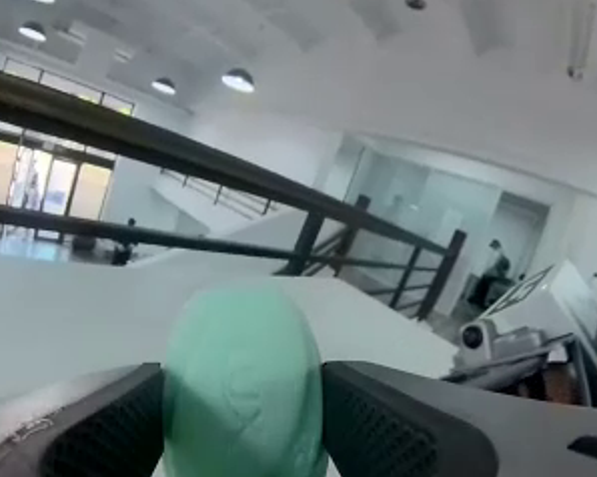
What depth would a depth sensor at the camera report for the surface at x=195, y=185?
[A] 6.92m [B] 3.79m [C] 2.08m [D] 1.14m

[A] 6.92m

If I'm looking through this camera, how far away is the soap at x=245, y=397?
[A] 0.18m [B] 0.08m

[B] 0.08m

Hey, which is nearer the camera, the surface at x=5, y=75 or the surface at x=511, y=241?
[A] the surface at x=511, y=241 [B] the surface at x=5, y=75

[B] the surface at x=5, y=75

